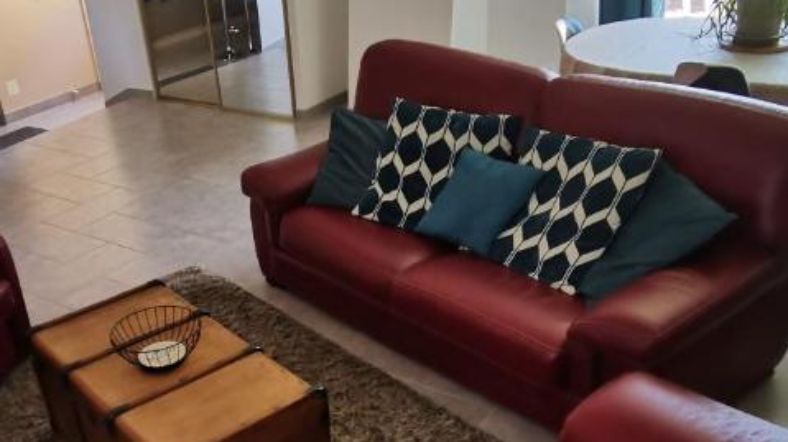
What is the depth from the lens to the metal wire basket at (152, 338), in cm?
261.3
